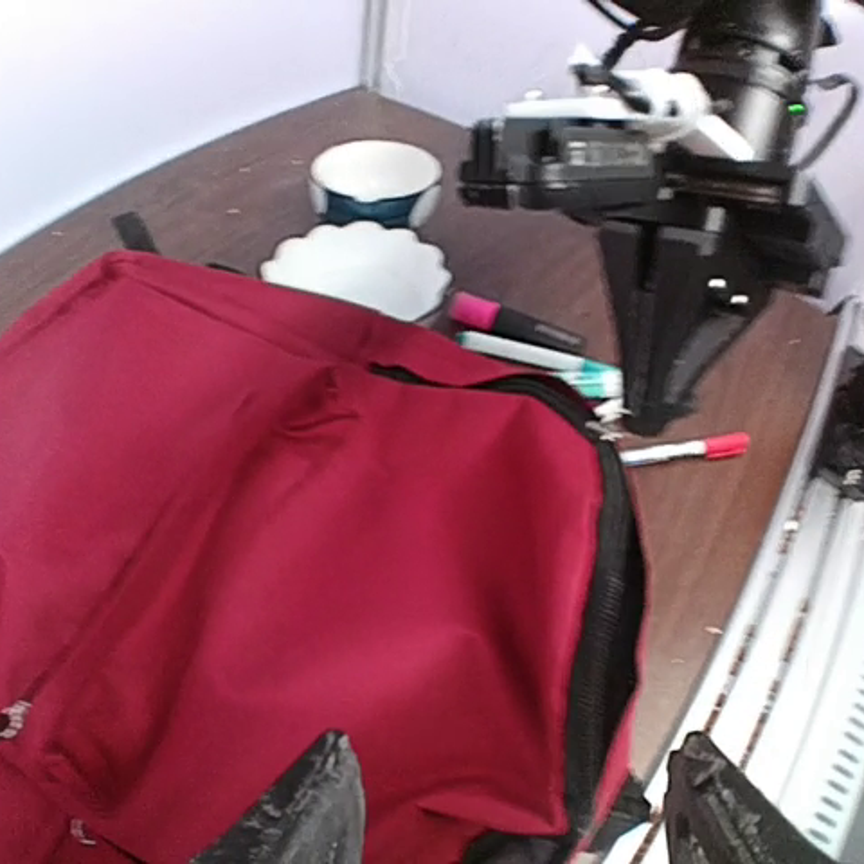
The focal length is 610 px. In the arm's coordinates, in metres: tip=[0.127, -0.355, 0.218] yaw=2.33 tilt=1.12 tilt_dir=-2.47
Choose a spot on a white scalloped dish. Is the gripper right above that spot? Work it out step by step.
White scalloped dish: at (373, 265)
Spot straight below the gripper: (456, 812)
Offset right in the image ≈ -0.079 m
Offset up in the image ≈ 0.371 m
Image right, in the arm's axes = (cos(yaw), sin(yaw)) = (cos(2.33), sin(2.33)) = (-0.688, 0.725)
Image up, in the arm's axes = (-sin(yaw), cos(yaw)) = (-0.725, -0.688)
Move = offset right * image right + offset up * image up = -0.079 * (-0.688, 0.725) + 0.371 * (-0.725, -0.688) = (-0.215, -0.313) m
Goal = tip + move = (0.127, -0.355) + (-0.215, -0.313) = (-0.088, -0.668) m
Length of the move = sqrt((-0.215)^2 + (-0.313)^2) = 0.380 m
Lined up (within 0.02 m)? 0.380 >= 0.02, so no
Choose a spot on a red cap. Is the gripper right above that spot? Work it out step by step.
Red cap: at (477, 314)
Spot straight below the gripper: (456, 812)
Offset right in the image ≈ 0.006 m
Offset up in the image ≈ 0.346 m
Image right, in the arm's axes = (cos(yaw), sin(yaw)) = (cos(2.33), sin(2.33)) = (-0.688, 0.725)
Image up, in the arm's axes = (-sin(yaw), cos(yaw)) = (-0.725, -0.688)
Move = offset right * image right + offset up * image up = 0.006 * (-0.688, 0.725) + 0.346 * (-0.725, -0.688) = (-0.255, -0.234) m
Goal = tip + move = (0.127, -0.355) + (-0.255, -0.234) = (-0.128, -0.589) m
Length of the move = sqrt((-0.255)^2 + (-0.234)^2) = 0.346 m
Lined up (within 0.02 m)? 0.346 >= 0.02, so no
